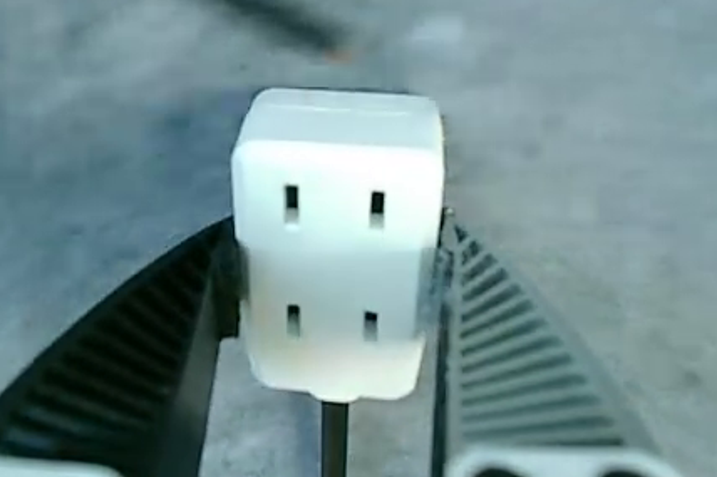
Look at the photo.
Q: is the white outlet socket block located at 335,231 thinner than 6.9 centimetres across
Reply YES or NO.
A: YES
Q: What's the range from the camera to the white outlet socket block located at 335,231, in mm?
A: 129 millimetres
